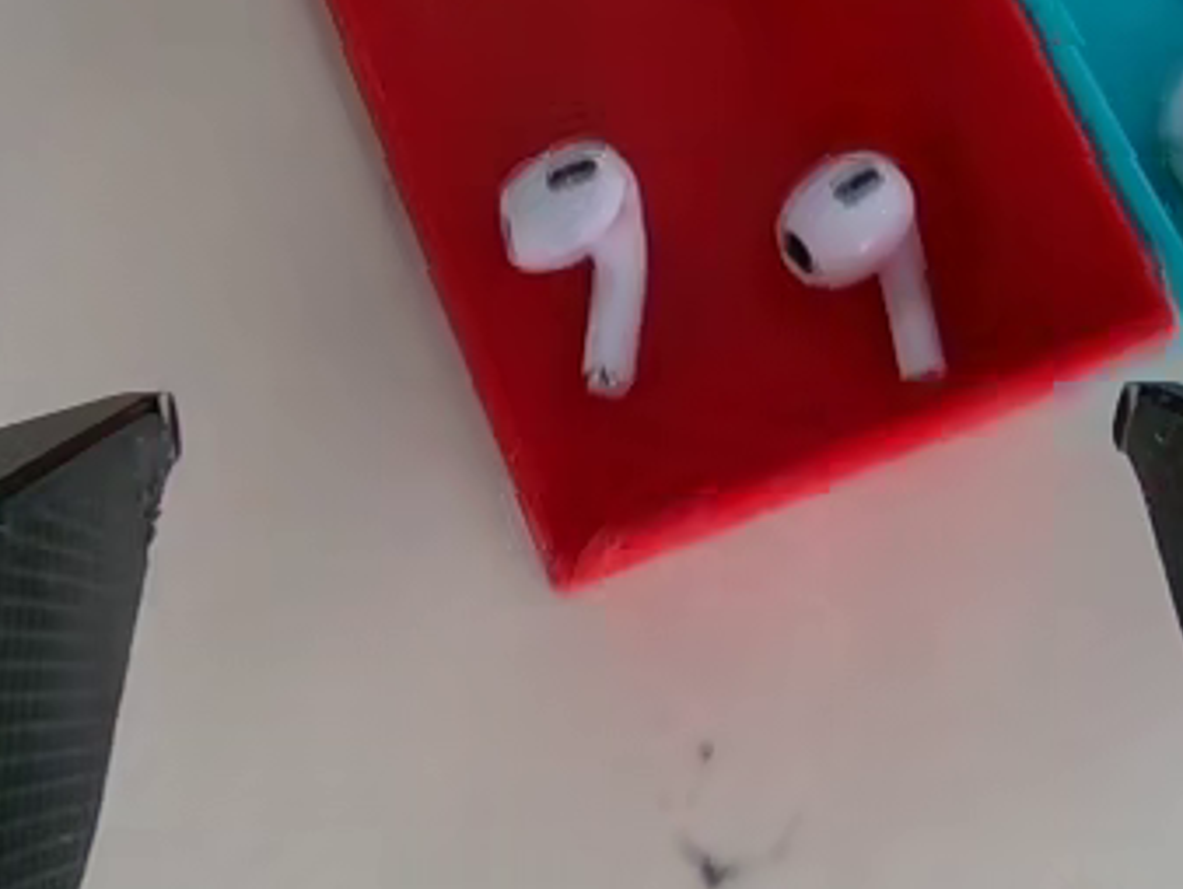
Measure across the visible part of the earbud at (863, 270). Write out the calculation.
Actual size ≈ 2.0 cm
Edge pixels: (803, 281), (920, 260)
Apparent size = √((920 − 803)² + (281 − 260)²) = 119 px
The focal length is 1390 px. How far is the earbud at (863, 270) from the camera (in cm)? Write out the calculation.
Depth = focal length × actual size / apparent size = 1390 × 2.0 / 119 = 23.4 cm
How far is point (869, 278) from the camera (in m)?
0.226
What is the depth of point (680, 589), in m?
0.215
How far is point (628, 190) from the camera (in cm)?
22.1
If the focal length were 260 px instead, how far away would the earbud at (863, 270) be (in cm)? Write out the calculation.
Depth = focal length × actual size / apparent size = 260 × 2.0 / 119 = 4.4 cm
